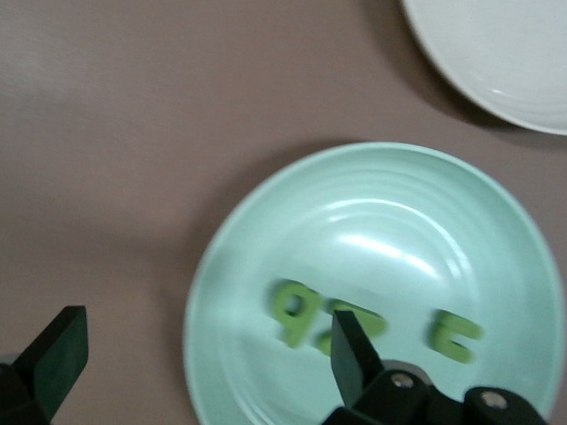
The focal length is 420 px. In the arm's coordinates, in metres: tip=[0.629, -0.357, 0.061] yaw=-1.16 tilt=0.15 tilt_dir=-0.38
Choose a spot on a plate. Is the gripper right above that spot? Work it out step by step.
Plate: pixel (394, 232)
Spot straight below the gripper: (206, 297)
Gap right in the picture ≈ 0.105 m
Gap up in the picture ≈ 0.028 m
Picture right, in the arm's axes = (cos(yaw), sin(yaw)) = (cos(-1.16), sin(-1.16)) = (0.399, -0.917)
Picture up, in the arm's axes = (-sin(yaw), cos(yaw)) = (0.917, 0.399)
Move = gap right × picture right + gap up × picture up = 0.105 × (0.399, -0.917) + 0.028 × (0.917, 0.399) = (0.068, -0.085) m
New position = tip + move = (0.629, -0.357) + (0.068, -0.085) = (0.697, -0.442) m
Distance to move = √(0.068² + (-0.085)²) = 0.109 m
Lined up (within 0.02 m)? 0.109 ≥ 0.02, so no
